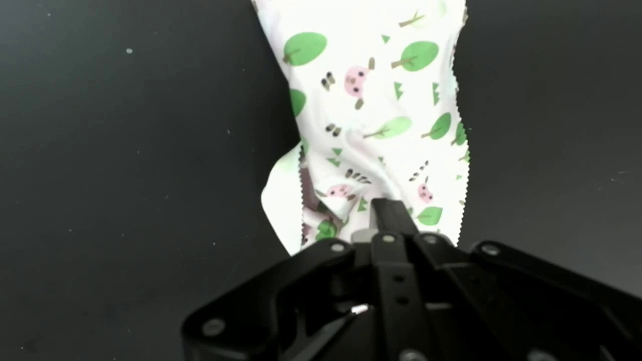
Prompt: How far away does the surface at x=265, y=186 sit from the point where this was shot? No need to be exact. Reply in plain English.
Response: 21 cm, roughly.

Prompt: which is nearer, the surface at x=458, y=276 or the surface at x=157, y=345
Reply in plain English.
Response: The surface at x=458, y=276.

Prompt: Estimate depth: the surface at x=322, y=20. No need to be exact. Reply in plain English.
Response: I'd say 15 cm.

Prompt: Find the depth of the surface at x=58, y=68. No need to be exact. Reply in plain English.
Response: Roughly 18 cm.

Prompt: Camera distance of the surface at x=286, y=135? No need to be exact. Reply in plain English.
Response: Looks like 20 cm.

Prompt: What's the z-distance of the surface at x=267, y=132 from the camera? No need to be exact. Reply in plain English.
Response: Somewhere near 20 cm.

